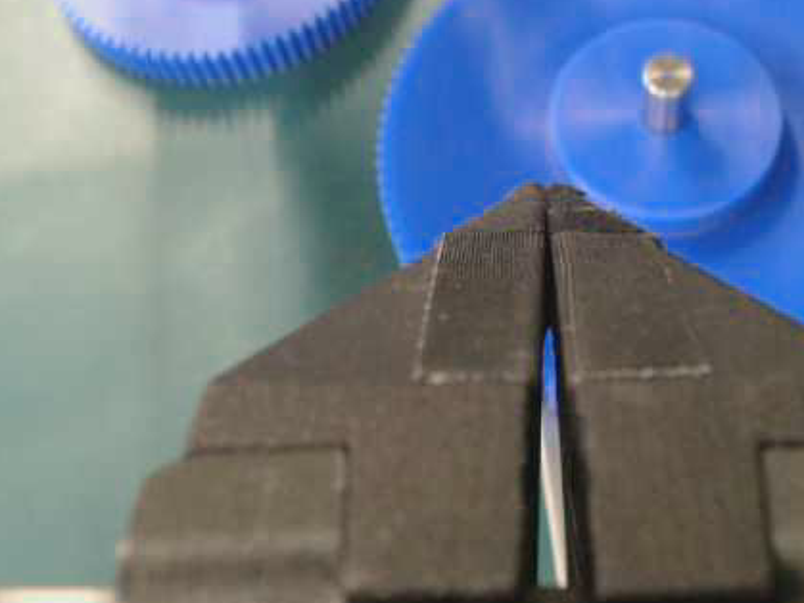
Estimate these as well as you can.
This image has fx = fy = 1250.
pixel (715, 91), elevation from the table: 5.8 centimetres.
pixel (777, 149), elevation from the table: 5.7 centimetres.
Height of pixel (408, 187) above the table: 4.8 centimetres.
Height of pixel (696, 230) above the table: 4.9 centimetres.
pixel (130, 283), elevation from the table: 0.0 centimetres.
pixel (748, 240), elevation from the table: 4.7 centimetres.
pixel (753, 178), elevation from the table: 5.8 centimetres.
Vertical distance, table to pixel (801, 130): 4.9 centimetres.
